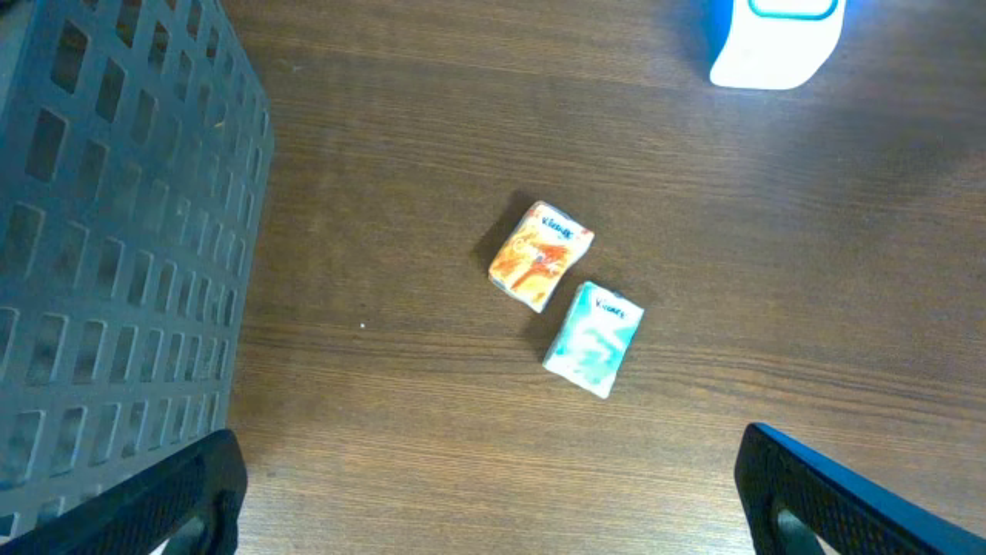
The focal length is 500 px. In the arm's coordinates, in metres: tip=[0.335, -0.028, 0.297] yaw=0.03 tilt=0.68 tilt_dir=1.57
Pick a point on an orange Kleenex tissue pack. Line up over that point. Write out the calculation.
Orange Kleenex tissue pack: at (549, 241)
Where the gripper would land: (482, 408)
Error right in the image ~ 0.051 m
Error up in the image ~ 0.131 m
Image right, in the arm's axes = (cos(yaw), sin(yaw)) = (cos(0.03), sin(0.03)) = (1.000, 0.030)
Image up, in the arm's axes = (-sin(yaw), cos(yaw)) = (-0.030, 1.000)
Move = error right * image right + error up * image up = 0.051 * (1.000, 0.030) + 0.131 * (-0.030, 1.000) = (0.047, 0.133) m
New position = tip + move = (0.335, -0.028) + (0.047, 0.133) = (0.382, 0.105) m
Distance to move = sqrt(0.047**2 + 0.133**2) = 0.141 m
Lined up already (within 0.02 m)? 0.141 >= 0.02, so no
